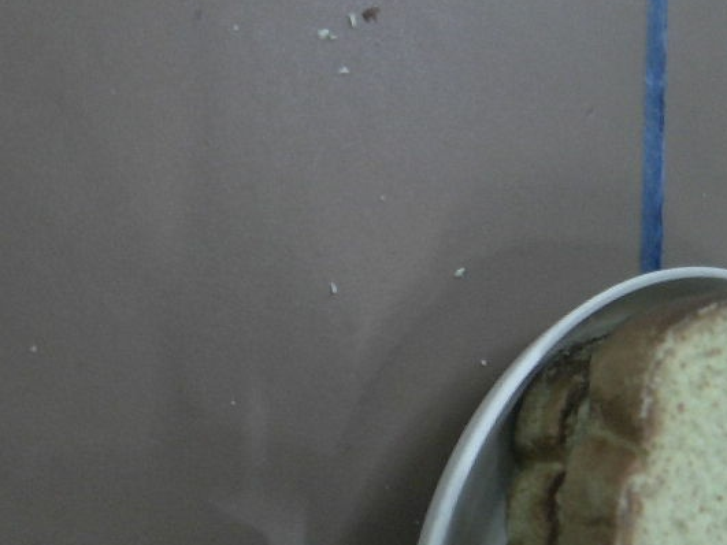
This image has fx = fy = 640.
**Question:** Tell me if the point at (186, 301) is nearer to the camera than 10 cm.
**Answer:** No

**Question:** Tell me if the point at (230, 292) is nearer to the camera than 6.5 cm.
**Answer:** No

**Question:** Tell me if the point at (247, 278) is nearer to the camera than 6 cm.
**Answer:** No

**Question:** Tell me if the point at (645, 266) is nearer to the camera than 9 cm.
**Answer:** No

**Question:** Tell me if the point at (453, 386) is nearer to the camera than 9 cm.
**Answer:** No

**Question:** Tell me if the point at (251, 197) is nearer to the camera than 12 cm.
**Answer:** No

